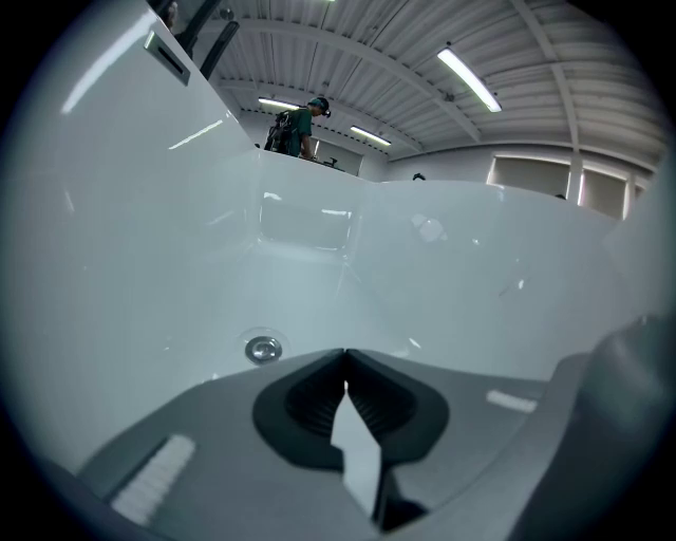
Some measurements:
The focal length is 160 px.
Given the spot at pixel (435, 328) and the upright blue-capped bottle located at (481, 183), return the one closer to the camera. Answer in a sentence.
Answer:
The camera can't see the upright blue-capped bottle from here.
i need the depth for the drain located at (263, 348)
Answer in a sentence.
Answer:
The drain located at (263, 348) appears at a camera distance of 259 millimeters.
